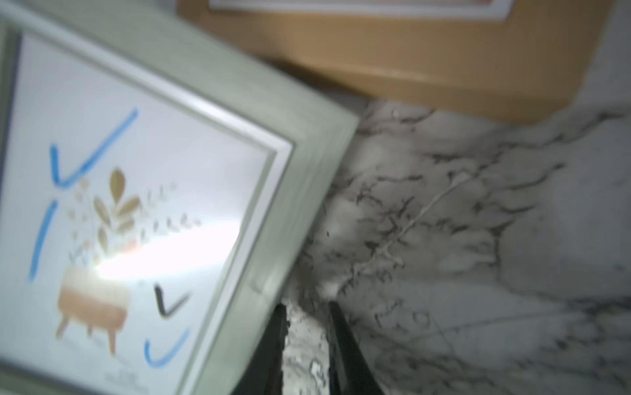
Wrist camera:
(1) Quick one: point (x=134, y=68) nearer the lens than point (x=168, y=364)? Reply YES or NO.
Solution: YES
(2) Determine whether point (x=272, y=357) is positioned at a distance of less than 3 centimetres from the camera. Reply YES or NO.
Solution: NO
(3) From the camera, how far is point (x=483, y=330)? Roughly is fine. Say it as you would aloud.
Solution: Seven centimetres
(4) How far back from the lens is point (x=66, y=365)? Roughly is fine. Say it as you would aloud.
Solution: Ten centimetres
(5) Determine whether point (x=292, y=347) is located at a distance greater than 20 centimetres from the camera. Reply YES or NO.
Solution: NO
